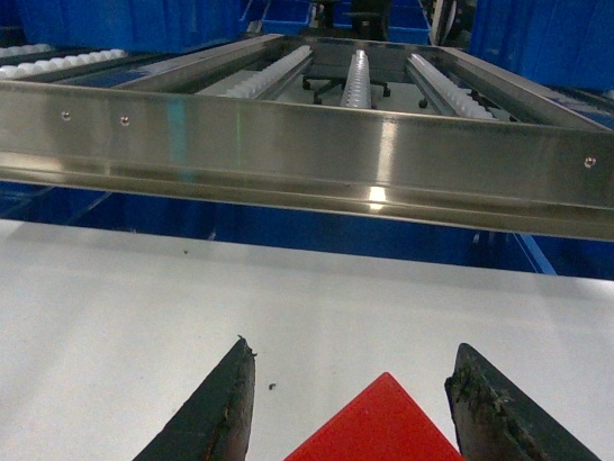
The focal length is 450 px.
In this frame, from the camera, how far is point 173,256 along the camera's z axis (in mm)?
495

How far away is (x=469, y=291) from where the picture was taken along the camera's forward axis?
1.542 feet

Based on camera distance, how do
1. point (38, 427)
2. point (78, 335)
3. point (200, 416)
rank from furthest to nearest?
point (78, 335)
point (38, 427)
point (200, 416)

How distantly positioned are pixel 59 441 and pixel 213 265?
21.5 centimetres

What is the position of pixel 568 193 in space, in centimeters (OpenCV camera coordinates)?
(23.3, -3.2, 40.1)

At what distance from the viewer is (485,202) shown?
41.5 centimetres

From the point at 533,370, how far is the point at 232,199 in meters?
0.32

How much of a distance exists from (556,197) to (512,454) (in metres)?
0.39

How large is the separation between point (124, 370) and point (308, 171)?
235 mm

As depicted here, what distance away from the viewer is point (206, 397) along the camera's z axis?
0.08m

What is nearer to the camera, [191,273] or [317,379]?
[317,379]

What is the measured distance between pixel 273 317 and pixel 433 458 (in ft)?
1.21

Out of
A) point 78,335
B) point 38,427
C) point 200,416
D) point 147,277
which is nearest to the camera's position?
point 200,416

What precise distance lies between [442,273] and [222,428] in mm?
448

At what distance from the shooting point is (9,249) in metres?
0.50

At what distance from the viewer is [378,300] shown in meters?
0.45

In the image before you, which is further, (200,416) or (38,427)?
(38,427)

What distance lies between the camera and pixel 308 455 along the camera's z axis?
0.216 feet

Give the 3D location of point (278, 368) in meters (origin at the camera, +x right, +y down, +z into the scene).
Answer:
(-0.024, 0.118, 0.380)

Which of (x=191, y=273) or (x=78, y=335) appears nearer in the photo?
(x=78, y=335)

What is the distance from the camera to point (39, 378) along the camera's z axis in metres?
0.36

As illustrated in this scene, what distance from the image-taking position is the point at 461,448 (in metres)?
0.09

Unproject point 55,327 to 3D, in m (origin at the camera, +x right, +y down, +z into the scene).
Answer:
(-0.228, 0.089, 0.408)
